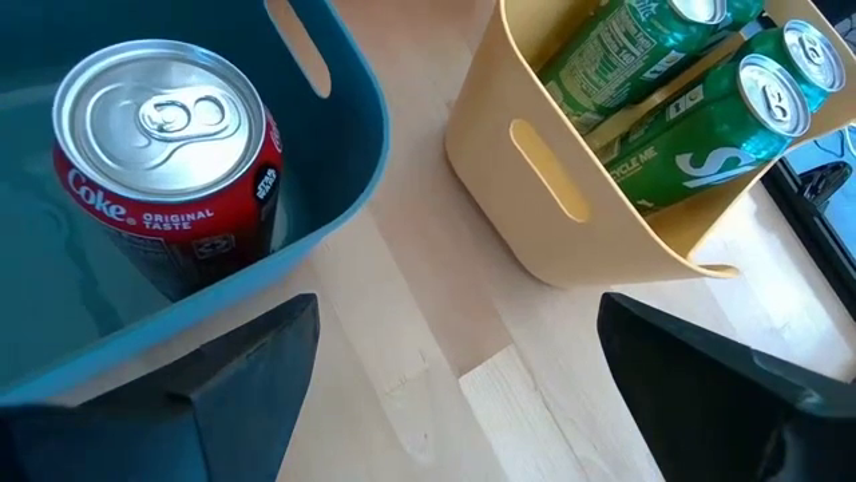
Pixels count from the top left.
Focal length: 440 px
**What's the camera depth reading for the blue-grey bin located at x=351, y=161?**
19.4 centimeters

**What's the camera depth reading for the green can located at x=696, y=127?**
25.7 centimeters

**What's the camera depth reading for the red can located at x=167, y=161?**
12.7 centimeters

**What's the camera depth reading for the yellow bin located at x=562, y=189?**
23.1 centimeters

